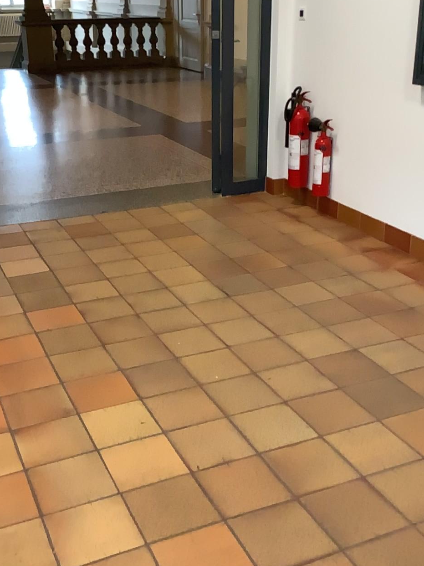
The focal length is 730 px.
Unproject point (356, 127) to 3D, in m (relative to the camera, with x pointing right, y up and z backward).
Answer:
(0.92, 0.98, -4.60)

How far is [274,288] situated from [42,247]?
147cm

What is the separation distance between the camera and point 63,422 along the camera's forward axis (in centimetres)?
268

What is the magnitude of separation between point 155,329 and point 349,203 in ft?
6.51

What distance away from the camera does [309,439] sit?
2602 millimetres

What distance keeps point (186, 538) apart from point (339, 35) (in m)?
3.50

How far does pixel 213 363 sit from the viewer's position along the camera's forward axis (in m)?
3.11

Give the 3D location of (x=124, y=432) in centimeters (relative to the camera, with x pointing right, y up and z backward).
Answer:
(-32, -54, -263)

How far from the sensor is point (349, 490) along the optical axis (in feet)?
7.69

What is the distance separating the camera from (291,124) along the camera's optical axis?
4.91 meters

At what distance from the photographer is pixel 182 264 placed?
4.14m

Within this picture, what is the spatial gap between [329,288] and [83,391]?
1535 mm

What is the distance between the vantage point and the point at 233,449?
254 centimetres

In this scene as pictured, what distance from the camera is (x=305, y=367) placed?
3084 mm

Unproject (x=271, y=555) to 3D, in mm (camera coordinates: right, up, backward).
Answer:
(167, -766, -2074)

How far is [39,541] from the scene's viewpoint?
2.11 metres
